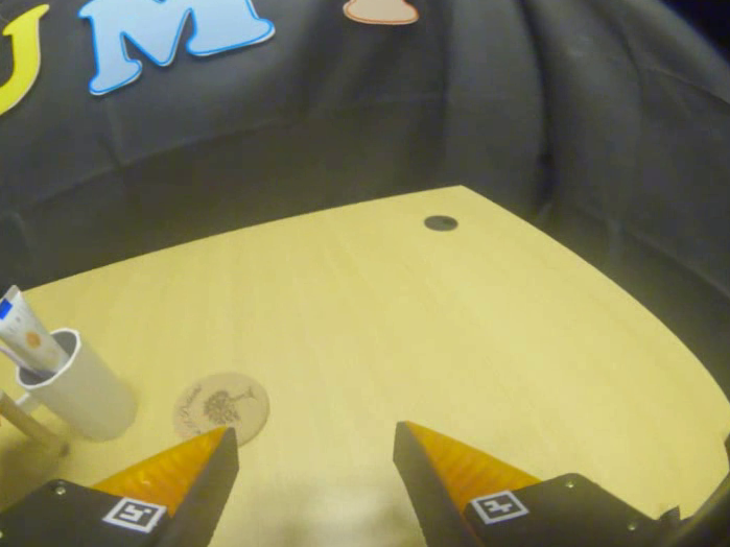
direct distance the spot at column 352, row 458–the coaster seen at column 220, row 407 = 0.121 m
direct distance the cup seen at column 79, row 386–the spot at column 331, row 330 = 0.242 m
direct distance the spot at column 286, row 182–the spot at column 39, row 367 = 0.493 m
direct distance the spot at column 507, row 165–the spot at column 543, row 318 = 0.421 m
depth of the cup seen at column 79, row 386 = 0.174 m
the spot at column 39, row 367 depth (from camera) = 0.151 m
range to the coaster seen at column 220, row 407 = 0.241 m
measured depth of the spot at column 543, row 318 = 0.315 m
